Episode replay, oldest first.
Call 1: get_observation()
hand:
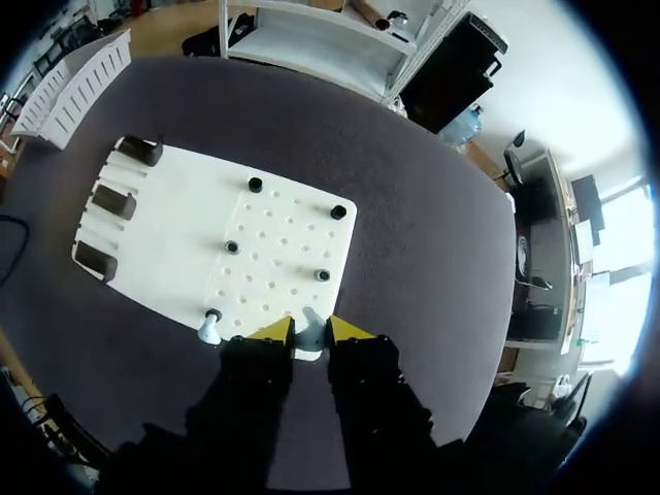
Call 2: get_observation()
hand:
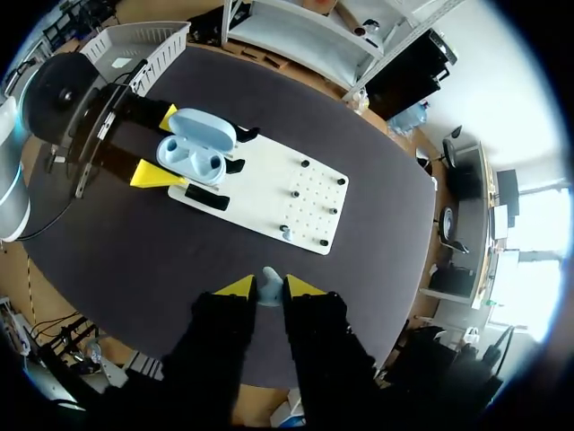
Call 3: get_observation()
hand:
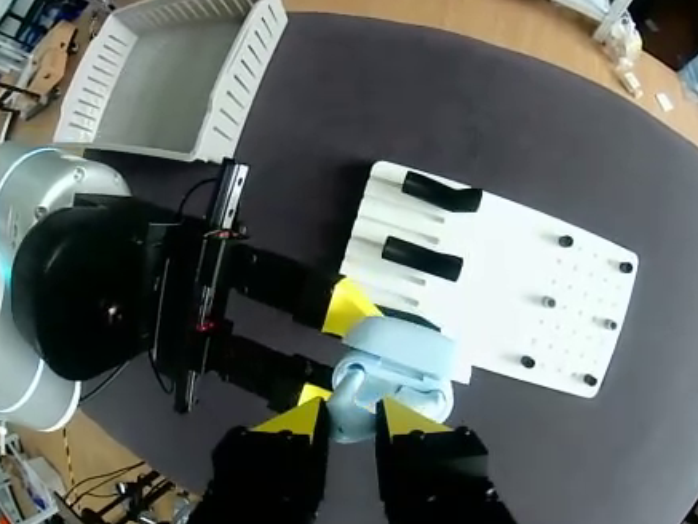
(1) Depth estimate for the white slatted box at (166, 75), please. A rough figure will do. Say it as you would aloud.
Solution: Thirty-nine centimetres.
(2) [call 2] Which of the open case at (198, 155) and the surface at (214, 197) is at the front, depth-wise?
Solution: The open case at (198, 155).
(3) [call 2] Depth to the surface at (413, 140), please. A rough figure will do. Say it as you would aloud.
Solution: One hundred fifty-four centimetres.
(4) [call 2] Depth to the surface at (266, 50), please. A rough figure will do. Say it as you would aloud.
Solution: One hundred fifteen centimetres.
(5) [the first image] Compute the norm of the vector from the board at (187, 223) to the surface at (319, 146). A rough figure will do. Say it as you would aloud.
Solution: Sixteen centimetres.
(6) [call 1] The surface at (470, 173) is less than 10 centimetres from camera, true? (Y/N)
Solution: N.
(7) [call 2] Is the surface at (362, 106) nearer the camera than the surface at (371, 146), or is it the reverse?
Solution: The surface at (371, 146).
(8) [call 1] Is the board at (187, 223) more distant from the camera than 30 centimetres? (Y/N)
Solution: N.
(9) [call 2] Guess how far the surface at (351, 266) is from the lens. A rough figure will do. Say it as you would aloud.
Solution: Thirty-five centimetres.
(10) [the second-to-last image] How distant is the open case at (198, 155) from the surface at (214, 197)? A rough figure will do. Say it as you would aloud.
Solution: Fifteen centimetres.
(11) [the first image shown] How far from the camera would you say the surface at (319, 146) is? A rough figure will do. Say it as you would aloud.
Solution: Twenty-three centimetres.
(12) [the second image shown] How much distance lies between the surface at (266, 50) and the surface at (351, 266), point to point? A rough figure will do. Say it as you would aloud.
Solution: One hundred sixty-four centimetres.
